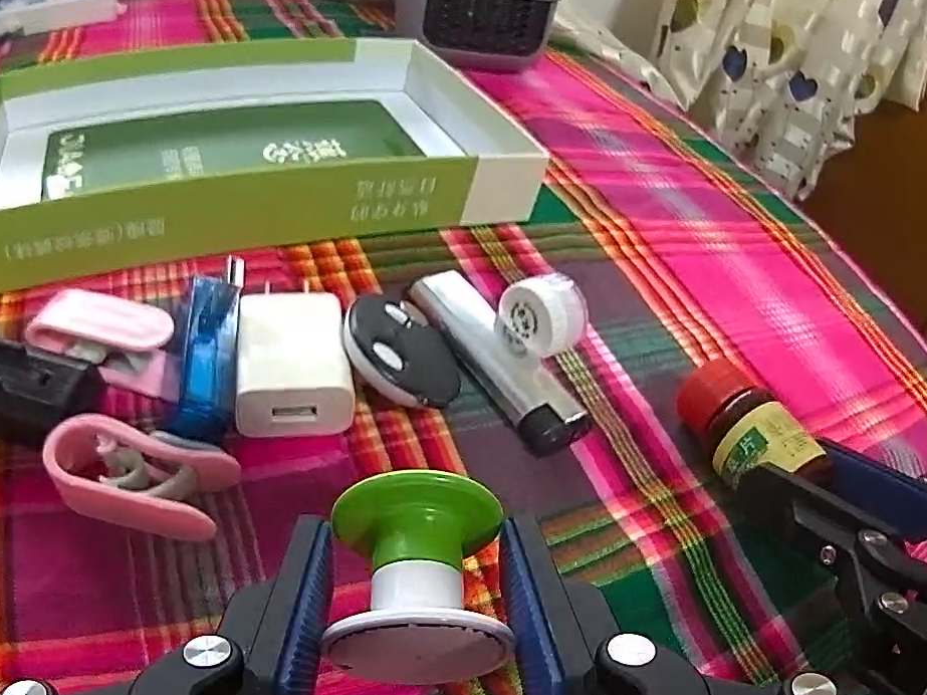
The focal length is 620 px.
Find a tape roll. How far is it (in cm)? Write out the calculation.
Pixel: (542, 313)
Opposite edges: (503, 331), (584, 299)
Apparent size = √((584 - 503)² + (331 - 299)²) = 87 px
Actual size ≈ 3.0 cm
Depth = focal length × actual size / apparent size = 620 × 3.0 / 87 = 21.4 cm
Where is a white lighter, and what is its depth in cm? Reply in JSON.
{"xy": [495, 361], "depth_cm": 19.6}
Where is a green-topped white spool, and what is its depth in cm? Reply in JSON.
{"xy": [416, 572], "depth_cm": 10.2}
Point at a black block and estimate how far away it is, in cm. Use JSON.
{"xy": [0, 385], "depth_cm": 14.1}
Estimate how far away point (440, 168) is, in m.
0.232
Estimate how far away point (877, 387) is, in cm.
24.7
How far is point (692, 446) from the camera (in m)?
0.198
